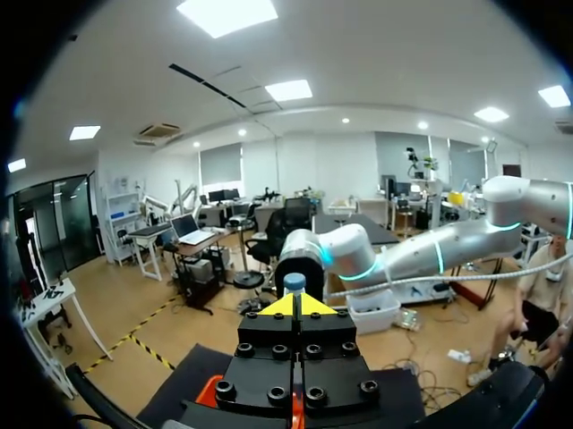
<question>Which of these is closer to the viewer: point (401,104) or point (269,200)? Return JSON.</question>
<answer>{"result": "point (401,104)"}</answer>
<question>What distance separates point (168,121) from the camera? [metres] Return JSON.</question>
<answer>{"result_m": 2.48}</answer>
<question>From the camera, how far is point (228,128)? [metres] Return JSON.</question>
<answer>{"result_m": 3.52}</answer>
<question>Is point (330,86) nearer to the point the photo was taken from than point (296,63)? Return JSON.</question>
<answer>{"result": false}</answer>
